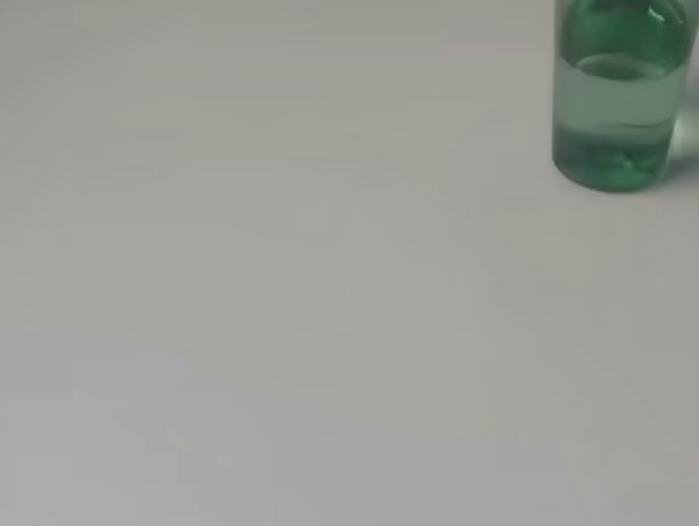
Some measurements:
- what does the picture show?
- it shows the lower part of a see-through green bottle or similar container near the top right of a plain, light grey surface that's otherwise empty.
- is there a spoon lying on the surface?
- no, there's no spoon in view.
- Is it the point at (277,336) or the point at (65,155) that's closer to the camera?
- The point at (277,336)
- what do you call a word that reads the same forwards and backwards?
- it's called a palindrome.
- How far apart, point to point, are the bottle at (631,35) and the point at (517,313)?
- 12.1cm
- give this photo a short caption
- green container on a pale surface
- Compute the depth difference, the point at (277,82) minus the bottle at (631,35).
- 12.6cm
